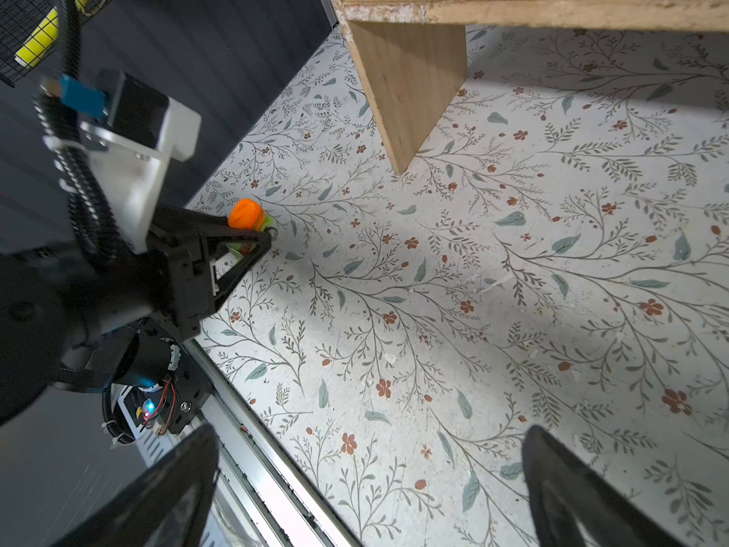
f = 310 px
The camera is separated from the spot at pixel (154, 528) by 65 mm.
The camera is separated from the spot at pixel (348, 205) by 461 mm.
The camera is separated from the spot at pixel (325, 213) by 470 mm.
